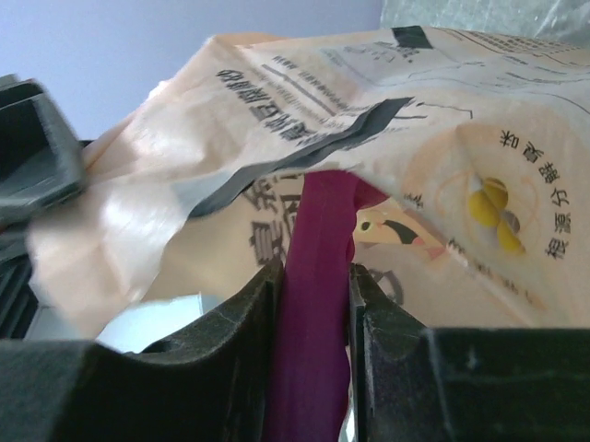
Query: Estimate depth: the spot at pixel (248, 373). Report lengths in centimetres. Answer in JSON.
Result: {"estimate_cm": 8.0}
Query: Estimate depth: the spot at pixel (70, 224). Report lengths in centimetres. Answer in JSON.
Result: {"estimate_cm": 11.4}
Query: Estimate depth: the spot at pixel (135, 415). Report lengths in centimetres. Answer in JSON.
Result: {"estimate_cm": 4.4}
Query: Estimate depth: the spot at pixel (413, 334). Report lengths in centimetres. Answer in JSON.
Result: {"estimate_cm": 7.7}
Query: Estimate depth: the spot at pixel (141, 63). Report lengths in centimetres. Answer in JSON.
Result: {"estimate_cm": 64.6}
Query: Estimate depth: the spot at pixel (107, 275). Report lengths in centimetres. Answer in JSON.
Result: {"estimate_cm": 10.0}
